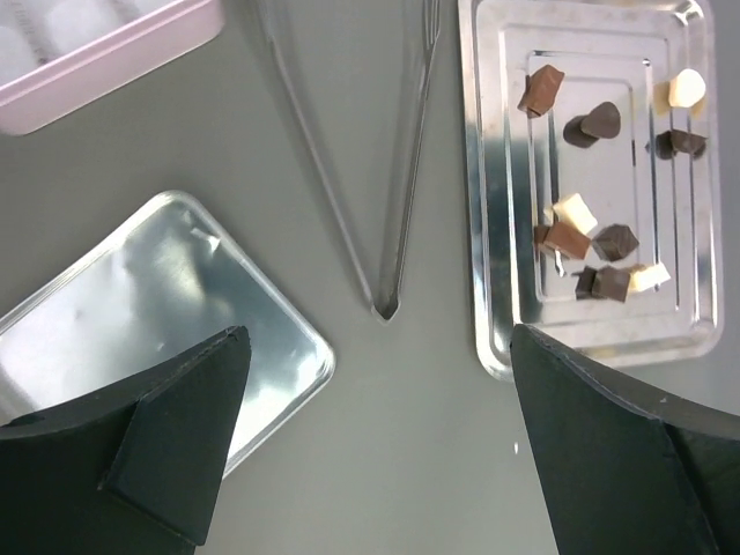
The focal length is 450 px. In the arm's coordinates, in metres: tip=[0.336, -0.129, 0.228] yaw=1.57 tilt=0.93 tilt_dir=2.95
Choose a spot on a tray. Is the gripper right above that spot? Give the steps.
Tray: at (618, 49)
Where the gripper would land: (315, 310)
Error right in the picture ≈ 0.275 m
Error up in the picture ≈ 0.238 m
Picture right, in the arm's axes = (cos(yaw), sin(yaw)) = (cos(1.57), sin(1.57)) = (0.001, 1.000)
Picture up, in the arm's axes = (-sin(yaw), cos(yaw)) = (-1.000, 0.001)
Move = error right × picture right + error up × picture up = 0.275 × (0.001, 1.000) + 0.238 × (-1.000, 0.001) = (-0.238, 0.275) m
Target = tip + move = (0.336, -0.129) + (-0.238, 0.275) = (0.098, 0.146) m
Distance to move = √((-0.238)² + 0.275²) = 0.364 m
Lined up (within 0.02 m)? 0.364 ≥ 0.02, so no
